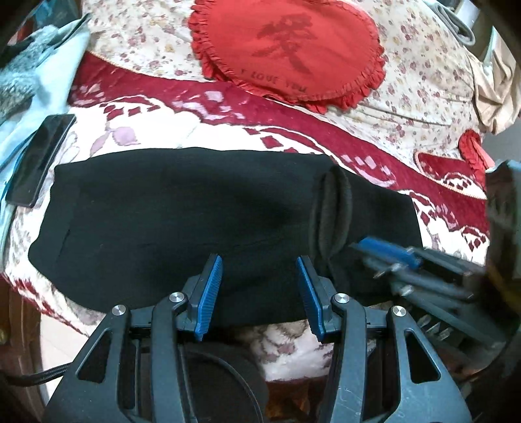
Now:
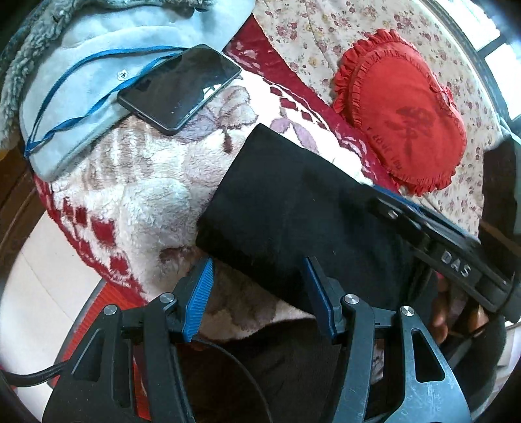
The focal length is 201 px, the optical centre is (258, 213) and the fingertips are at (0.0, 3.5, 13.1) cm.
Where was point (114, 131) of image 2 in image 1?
[13, 222]
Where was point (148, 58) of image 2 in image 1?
[14, 160]
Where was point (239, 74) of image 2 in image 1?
[75, 119]
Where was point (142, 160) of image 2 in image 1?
[25, 233]
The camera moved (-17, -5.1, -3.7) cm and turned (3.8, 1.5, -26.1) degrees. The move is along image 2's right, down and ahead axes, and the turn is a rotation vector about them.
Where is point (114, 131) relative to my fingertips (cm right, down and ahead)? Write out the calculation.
In image 1: (13, 222)
Lens distortion: too large to triangulate
Estimated depth ≈ 13.5 cm
Right of the camera ≈ -12.8 cm
Down from the camera ≈ -7.3 cm
Offset = (right, down, depth) - fingertips = (-12.8, -7.3, 13.5) - (0.0, 3.5, 13.1) = (-12.8, -10.8, 0.4) cm
Would closing now pinch that exact spot? no
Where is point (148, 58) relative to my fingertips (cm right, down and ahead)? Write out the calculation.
In image 1: (14, 160)
Lens distortion: too large to triangulate
Estimated depth ≈ 14.4 cm
Right of the camera ≈ -11.8 cm
Down from the camera ≈ -16.7 cm
Offset = (right, down, depth) - fingertips = (-11.8, -16.7, 14.4) - (0.0, 3.5, 13.1) = (-11.8, -20.2, 1.3) cm
Would closing now pinch that exact spot? no
